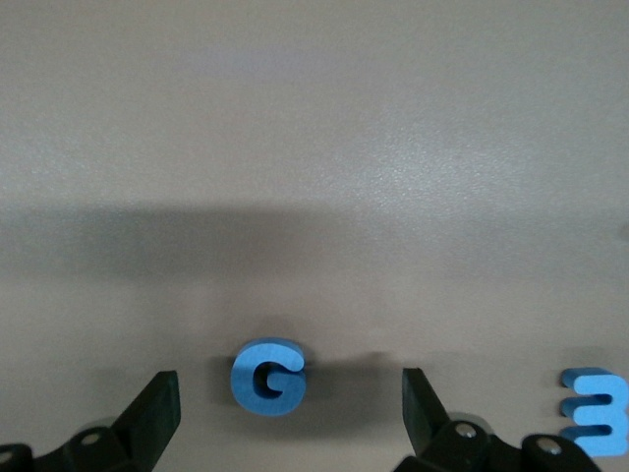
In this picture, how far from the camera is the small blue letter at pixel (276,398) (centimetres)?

Roughly 15.8 cm.

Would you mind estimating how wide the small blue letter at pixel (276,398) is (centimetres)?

Roughly 3.0 cm.

